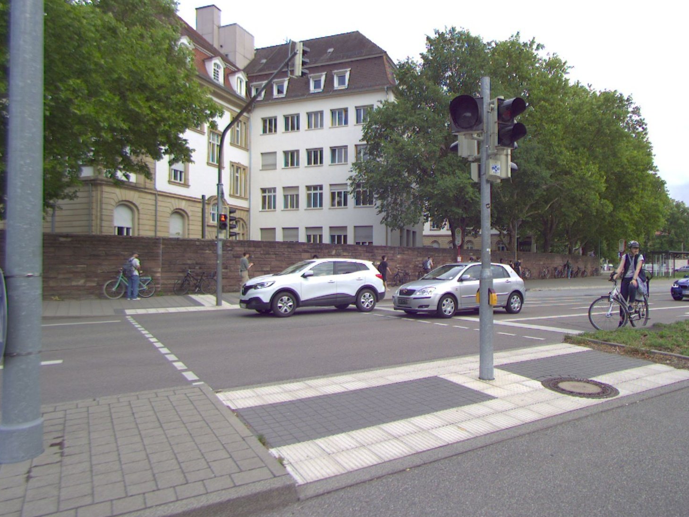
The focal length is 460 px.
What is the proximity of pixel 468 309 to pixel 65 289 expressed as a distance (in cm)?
1419

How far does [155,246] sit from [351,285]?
952cm

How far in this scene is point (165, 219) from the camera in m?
34.4

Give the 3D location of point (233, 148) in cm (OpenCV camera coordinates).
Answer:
(-967, -938, 4176)

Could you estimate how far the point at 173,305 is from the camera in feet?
51.8

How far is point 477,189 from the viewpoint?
212 inches

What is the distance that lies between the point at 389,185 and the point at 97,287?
19409 millimetres

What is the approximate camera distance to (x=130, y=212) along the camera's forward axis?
105 feet

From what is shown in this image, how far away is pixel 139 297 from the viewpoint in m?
17.5

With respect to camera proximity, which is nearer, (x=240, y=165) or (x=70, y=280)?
(x=70, y=280)

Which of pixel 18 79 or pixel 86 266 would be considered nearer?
pixel 18 79

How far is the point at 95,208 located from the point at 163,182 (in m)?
5.83

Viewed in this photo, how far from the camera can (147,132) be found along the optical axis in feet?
57.6

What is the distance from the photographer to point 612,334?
750cm

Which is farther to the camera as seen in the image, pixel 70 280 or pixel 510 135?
pixel 70 280

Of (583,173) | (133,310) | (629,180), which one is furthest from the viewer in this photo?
(629,180)

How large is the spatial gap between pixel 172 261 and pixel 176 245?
25.8 inches

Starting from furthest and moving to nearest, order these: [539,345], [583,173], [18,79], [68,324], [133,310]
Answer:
[583,173] > [133,310] > [68,324] > [539,345] > [18,79]

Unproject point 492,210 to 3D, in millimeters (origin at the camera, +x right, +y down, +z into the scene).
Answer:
(9362, -2937, 28676)

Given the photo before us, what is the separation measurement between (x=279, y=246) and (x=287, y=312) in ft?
31.5

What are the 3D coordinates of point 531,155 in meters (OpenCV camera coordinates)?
(11.23, -5.93, 27.16)

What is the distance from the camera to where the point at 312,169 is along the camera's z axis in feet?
132

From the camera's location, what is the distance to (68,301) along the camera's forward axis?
52.2 feet
